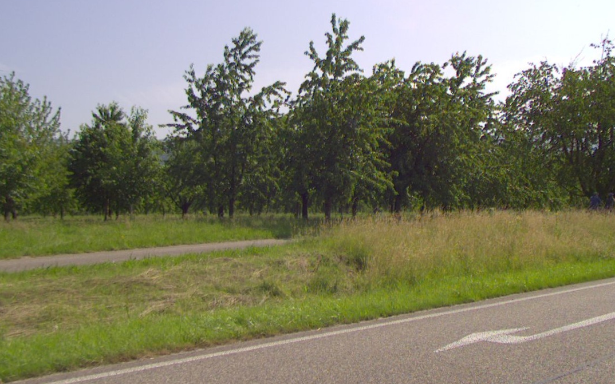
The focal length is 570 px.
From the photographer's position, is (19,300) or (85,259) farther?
(85,259)

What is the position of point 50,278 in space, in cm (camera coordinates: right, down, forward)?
(-458, 148, 1000)

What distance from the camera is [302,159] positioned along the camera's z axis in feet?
78.2

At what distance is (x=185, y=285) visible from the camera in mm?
10345

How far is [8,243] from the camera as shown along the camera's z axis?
1397cm

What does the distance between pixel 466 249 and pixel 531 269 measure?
6.02ft

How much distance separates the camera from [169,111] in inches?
1123

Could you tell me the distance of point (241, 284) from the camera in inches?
417

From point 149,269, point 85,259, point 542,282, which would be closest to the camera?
point 149,269

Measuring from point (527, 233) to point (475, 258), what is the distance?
17.8 feet

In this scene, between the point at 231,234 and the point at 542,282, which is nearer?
the point at 542,282

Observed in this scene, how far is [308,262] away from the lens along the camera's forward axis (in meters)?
12.6

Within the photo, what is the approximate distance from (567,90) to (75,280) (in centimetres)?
3486

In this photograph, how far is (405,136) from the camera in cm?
2685

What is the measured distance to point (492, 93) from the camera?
33.3m

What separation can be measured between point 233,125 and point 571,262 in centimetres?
1669

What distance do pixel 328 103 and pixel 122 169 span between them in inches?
342

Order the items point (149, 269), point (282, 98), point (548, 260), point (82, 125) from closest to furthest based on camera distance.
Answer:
point (149, 269)
point (548, 260)
point (282, 98)
point (82, 125)

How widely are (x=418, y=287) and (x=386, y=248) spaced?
6.75 feet

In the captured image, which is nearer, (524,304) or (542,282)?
(524,304)

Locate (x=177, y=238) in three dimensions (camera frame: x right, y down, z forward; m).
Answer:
(-3.82, 1.33, 16.63)

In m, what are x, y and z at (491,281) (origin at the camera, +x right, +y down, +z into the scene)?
(3.85, 1.82, 11.95)

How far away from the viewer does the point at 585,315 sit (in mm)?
8478
